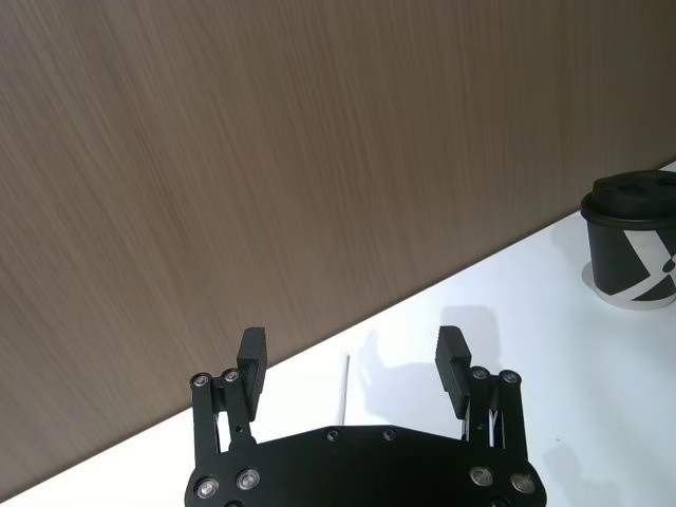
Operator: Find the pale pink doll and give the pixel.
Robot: Not found.
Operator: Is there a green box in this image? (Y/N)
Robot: N.
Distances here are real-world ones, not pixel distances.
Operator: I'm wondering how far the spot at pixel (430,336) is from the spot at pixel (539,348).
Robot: 9.8 cm.
